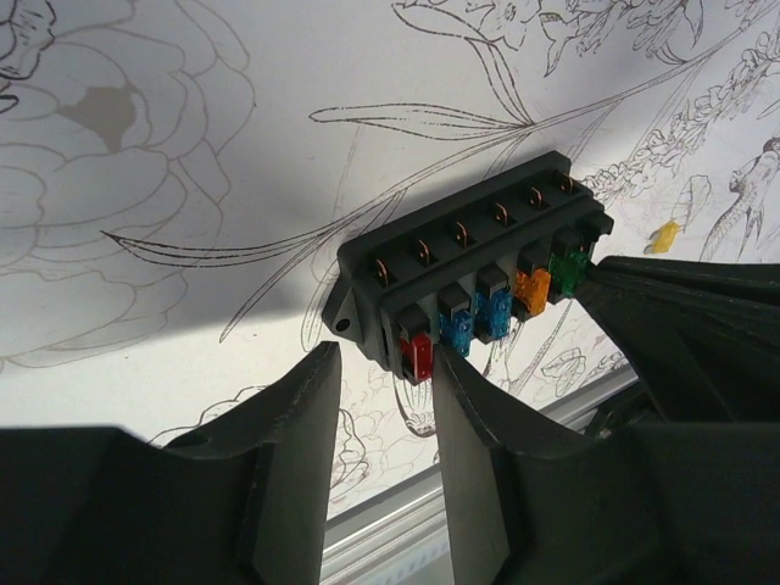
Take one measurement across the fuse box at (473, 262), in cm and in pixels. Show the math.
Actual size ≈ 10.0 cm
Edges: (336, 337), (593, 199)
Apparent size = √((593 - 336)² + (337 - 199)²) = 292 px
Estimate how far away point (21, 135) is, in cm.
9.0
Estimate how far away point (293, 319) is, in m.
0.16
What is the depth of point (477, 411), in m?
0.09
